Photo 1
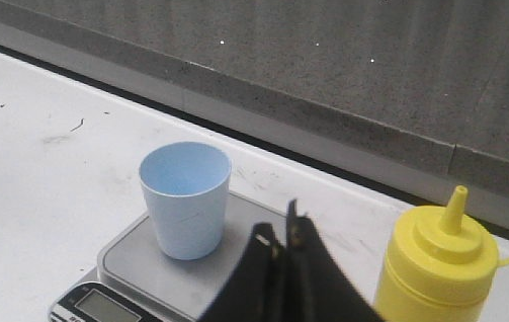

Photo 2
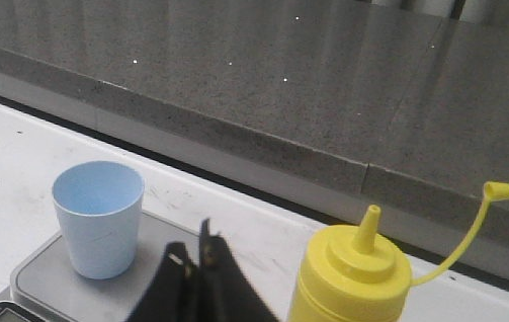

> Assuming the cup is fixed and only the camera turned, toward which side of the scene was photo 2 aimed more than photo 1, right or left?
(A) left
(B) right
B
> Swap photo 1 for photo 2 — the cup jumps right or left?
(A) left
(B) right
A
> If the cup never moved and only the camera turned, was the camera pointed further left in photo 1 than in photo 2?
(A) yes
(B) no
A
